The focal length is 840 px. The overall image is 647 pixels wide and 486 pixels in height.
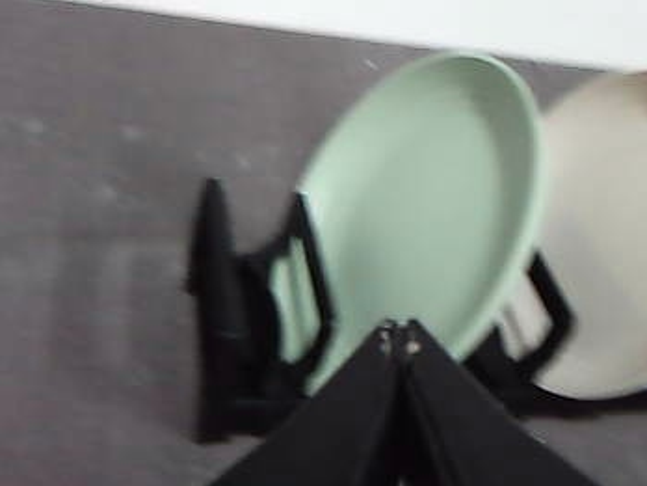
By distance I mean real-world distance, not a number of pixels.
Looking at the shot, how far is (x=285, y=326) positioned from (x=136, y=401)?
0.287 ft

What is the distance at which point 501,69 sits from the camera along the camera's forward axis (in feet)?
1.384

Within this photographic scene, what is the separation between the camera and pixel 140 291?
50.2cm

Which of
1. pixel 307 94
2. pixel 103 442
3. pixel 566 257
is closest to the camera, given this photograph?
pixel 103 442

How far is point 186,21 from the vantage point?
2.485 ft

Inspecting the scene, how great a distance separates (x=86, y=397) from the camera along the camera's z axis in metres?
0.442

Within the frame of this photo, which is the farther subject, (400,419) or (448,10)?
(448,10)

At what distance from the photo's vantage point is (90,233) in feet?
1.734

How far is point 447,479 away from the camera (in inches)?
3.39

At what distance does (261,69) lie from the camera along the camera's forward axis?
724 millimetres

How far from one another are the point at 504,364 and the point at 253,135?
271mm

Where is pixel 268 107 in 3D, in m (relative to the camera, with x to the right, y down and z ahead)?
(-0.044, -0.110, 0.682)

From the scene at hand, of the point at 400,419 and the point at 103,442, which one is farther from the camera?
the point at 103,442

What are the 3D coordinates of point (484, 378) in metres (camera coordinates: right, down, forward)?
(0.094, 0.079, 0.492)

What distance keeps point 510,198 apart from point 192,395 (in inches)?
7.65

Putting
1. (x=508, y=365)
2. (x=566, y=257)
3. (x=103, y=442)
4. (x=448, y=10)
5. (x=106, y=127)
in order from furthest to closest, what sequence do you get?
(x=448, y=10) > (x=106, y=127) > (x=566, y=257) > (x=508, y=365) > (x=103, y=442)

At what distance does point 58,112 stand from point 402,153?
26.7 centimetres

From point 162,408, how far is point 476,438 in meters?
0.372

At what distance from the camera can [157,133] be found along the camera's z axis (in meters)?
0.620

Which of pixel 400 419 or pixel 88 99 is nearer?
pixel 400 419

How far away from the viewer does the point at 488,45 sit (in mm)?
857

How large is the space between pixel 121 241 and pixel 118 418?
0.428 feet

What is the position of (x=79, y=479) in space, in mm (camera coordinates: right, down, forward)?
(-110, 107, 408)
